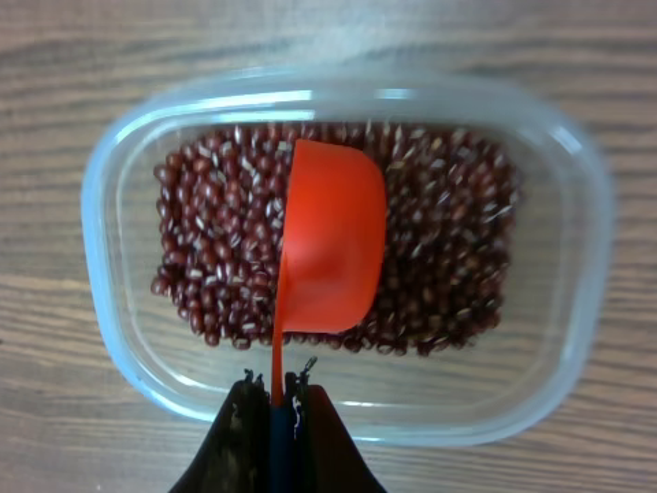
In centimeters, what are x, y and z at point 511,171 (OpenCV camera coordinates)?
(6.3, -2.6, 15.9)

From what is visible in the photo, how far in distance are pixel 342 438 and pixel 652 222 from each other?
191 mm

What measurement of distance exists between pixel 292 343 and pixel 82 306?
0.378 ft

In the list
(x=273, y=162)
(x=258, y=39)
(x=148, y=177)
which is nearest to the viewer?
(x=273, y=162)

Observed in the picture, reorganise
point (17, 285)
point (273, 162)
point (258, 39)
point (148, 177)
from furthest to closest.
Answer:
point (17, 285) → point (148, 177) → point (258, 39) → point (273, 162)

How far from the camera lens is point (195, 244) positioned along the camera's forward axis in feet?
0.557

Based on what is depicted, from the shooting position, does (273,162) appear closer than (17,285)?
Yes

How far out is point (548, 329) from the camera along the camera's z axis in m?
0.216

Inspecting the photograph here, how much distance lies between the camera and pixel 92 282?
22.2cm

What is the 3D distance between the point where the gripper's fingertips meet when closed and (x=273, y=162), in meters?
0.094

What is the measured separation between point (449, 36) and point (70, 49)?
165 millimetres

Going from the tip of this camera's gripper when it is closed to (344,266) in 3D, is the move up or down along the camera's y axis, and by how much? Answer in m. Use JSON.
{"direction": "up", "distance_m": 0.028}

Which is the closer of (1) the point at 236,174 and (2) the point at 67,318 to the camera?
(1) the point at 236,174

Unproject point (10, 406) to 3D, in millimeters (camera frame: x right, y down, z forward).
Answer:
(-194, 97, 254)

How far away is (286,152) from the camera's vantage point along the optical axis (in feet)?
0.526

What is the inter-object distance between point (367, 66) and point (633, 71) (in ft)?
0.337

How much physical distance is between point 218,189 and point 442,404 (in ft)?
0.519

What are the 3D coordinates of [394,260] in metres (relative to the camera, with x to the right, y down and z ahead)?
(0.025, 0.006, 0.177)

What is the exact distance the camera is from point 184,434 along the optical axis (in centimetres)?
25.1

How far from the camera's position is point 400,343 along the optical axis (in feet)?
0.605

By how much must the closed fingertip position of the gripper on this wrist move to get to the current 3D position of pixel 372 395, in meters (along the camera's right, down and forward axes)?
(0.030, 0.043, 0.139)

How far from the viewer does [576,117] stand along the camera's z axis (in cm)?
18.7

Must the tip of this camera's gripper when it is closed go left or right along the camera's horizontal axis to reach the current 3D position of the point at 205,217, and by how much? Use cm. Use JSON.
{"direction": "left", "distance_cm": 3.9}

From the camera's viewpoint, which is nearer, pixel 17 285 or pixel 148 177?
pixel 148 177

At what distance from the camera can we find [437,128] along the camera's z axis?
6.22 inches

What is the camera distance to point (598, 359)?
219 mm

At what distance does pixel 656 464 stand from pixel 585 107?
182mm
